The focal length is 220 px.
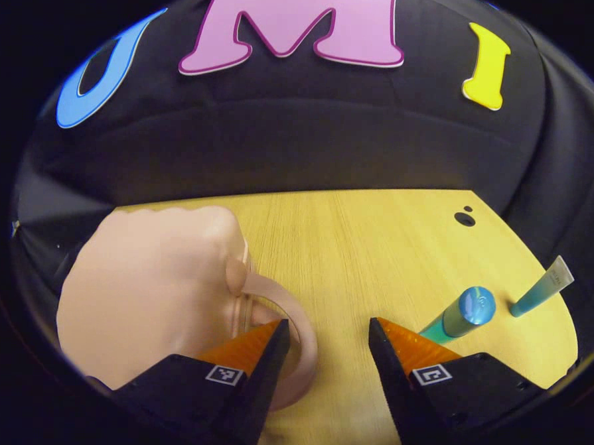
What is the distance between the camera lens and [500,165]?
35.9 centimetres

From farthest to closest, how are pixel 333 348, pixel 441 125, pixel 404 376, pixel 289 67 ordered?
1. pixel 441 125
2. pixel 289 67
3. pixel 333 348
4. pixel 404 376

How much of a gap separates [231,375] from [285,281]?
234mm

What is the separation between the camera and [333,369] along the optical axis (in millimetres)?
184

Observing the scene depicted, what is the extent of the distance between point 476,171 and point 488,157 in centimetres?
5.9

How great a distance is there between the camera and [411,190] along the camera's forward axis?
0.465 m

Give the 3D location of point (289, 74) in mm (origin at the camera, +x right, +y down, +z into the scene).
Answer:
(-23, -263, 258)

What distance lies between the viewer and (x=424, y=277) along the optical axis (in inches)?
10.81

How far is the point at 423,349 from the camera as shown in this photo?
8.1cm

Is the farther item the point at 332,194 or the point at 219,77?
the point at 332,194

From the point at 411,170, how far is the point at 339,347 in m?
0.410

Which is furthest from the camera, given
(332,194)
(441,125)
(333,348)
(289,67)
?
(332,194)

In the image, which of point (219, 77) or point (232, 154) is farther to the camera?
point (232, 154)

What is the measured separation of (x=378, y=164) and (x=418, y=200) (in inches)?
5.70

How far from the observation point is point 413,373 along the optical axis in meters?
0.057

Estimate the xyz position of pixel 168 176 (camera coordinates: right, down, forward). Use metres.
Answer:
(-0.291, -0.114, 0.402)

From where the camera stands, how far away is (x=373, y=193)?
0.464 m

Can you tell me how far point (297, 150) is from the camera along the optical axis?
0.374 metres

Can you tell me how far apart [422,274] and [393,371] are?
260 millimetres

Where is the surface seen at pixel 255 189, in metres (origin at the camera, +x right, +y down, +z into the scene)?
(-0.092, -0.081, 0.451)

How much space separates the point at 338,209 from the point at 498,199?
55.1cm

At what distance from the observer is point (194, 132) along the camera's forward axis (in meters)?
0.324
